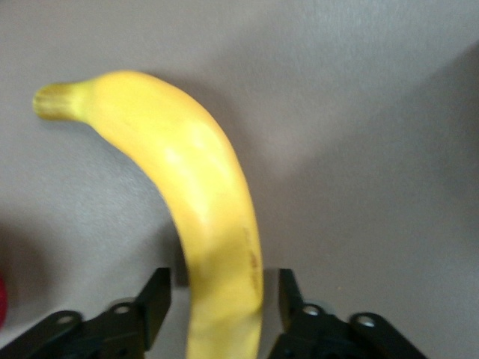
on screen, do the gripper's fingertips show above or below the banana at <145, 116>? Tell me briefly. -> The gripper's fingertips appear below the banana at <145, 116> in the picture.
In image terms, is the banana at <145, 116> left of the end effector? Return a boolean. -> True
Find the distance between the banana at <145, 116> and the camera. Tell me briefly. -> 4.6 inches or so.
